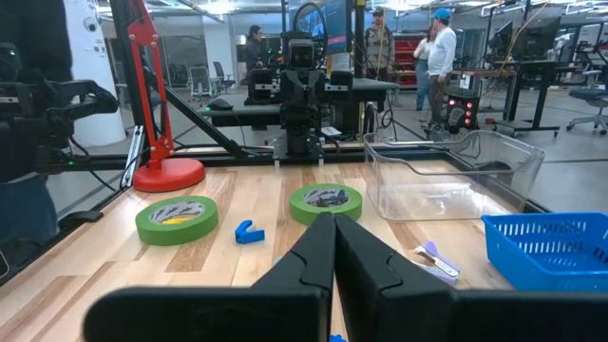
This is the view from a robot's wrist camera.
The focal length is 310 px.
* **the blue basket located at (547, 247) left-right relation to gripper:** right
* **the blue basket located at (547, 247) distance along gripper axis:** 0.236 meters
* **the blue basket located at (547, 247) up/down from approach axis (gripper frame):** 0.170 meters down
